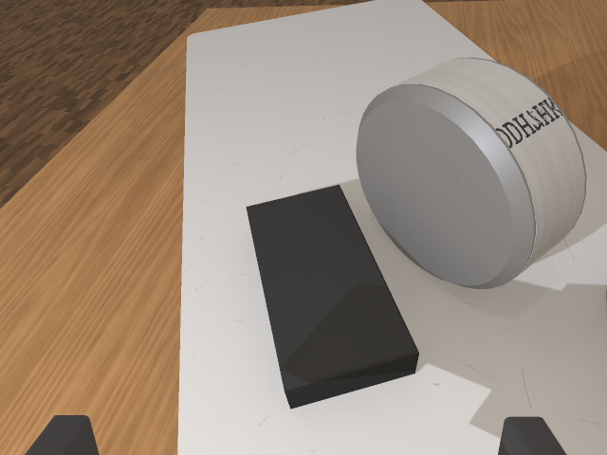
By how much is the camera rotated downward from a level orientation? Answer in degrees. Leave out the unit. 46
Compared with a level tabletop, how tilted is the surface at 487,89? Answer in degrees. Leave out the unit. 10
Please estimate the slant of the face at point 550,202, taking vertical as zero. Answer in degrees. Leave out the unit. 24
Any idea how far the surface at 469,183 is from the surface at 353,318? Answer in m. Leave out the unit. 0.06
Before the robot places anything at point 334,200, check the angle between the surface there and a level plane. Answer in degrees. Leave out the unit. 0
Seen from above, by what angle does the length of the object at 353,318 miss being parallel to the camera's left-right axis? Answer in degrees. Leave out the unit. 77
